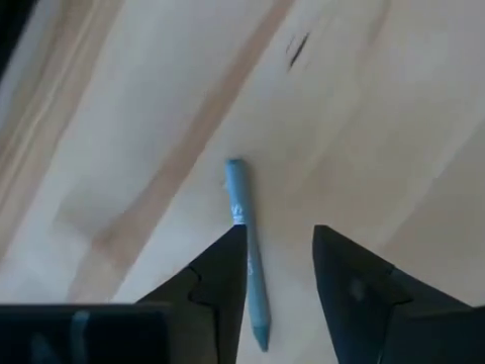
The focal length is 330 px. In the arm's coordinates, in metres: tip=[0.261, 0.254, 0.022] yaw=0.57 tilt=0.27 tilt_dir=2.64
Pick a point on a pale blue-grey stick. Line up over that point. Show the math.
Pale blue-grey stick: at (236, 166)
Spot straight below the gripper: (289, 219)
Error right in the image: about -0.023 m
Error up in the image: about 0.024 m
Image right, in the arm's axes = (cos(yaw), sin(yaw)) = (cos(0.57), sin(0.57)) = (0.842, 0.540)
Image up, in the arm's axes = (-sin(yaw), cos(yaw)) = (-0.540, 0.842)
Move = error right * image right + error up * image up = -0.023 * (0.842, 0.540) + 0.024 * (-0.540, 0.842) = (-0.032, 0.008) m
New position = tip + move = (0.261, 0.254) + (-0.032, 0.008) = (0.229, 0.262) m
Length of the move = sqrt((-0.032)^2 + 0.008^2) = 0.033 m
Lined up already (within 0.02 m)? 0.033 >= 0.02, so no
